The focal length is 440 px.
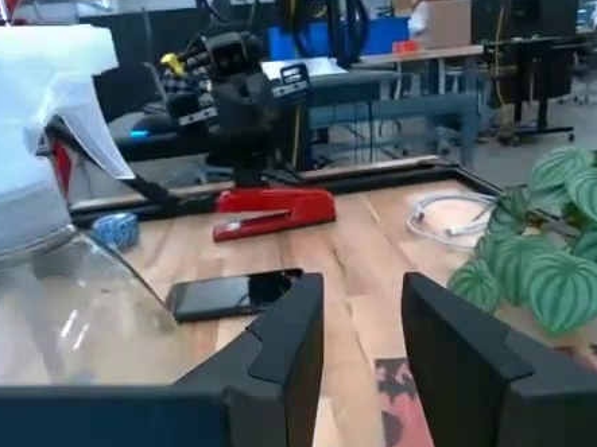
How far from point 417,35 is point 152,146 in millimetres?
2623

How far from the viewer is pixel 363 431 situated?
29.6cm

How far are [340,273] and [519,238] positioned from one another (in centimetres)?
20.3

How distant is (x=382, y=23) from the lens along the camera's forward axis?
304.8 cm

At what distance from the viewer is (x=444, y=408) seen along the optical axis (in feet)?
0.257

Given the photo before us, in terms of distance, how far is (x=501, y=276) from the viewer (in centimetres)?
34.8

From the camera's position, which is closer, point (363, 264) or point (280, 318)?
point (280, 318)

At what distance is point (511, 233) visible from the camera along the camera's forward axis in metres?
0.391

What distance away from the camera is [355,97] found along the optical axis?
122.1 cm

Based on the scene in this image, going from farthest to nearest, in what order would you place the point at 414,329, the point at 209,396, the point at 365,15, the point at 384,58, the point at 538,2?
the point at 538,2
the point at 384,58
the point at 365,15
the point at 414,329
the point at 209,396

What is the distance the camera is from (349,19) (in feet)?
4.930

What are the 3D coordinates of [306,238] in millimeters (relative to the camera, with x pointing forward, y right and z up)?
(610, 12, -21)

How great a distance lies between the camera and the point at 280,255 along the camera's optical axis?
0.571m

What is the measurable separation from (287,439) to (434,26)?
3437mm

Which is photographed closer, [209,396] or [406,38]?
[209,396]

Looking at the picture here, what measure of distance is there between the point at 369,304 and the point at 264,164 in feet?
1.273

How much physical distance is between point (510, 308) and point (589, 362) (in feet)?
0.270

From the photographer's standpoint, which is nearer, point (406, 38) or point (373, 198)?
point (373, 198)

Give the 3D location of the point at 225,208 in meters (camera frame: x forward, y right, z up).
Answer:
(0.643, -0.104, 0.023)

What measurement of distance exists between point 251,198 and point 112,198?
0.364m

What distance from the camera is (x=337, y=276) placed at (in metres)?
0.498

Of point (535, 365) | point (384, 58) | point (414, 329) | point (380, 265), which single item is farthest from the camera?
point (384, 58)

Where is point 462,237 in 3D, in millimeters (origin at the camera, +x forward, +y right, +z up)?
(552, 212, -18)
